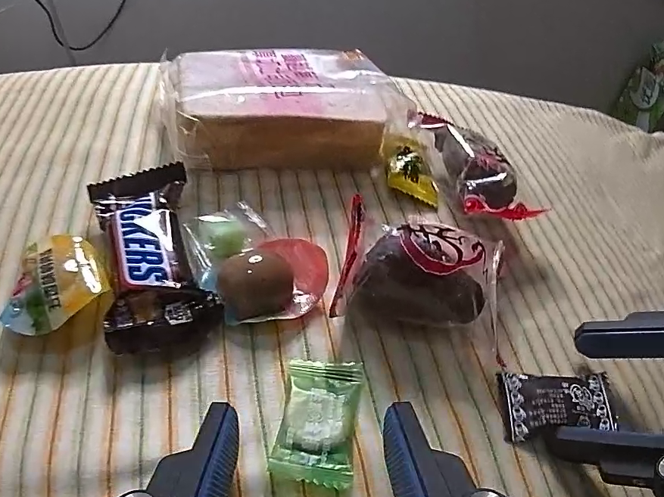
Where in the image can you see a green candy?
Answer: (317, 433)
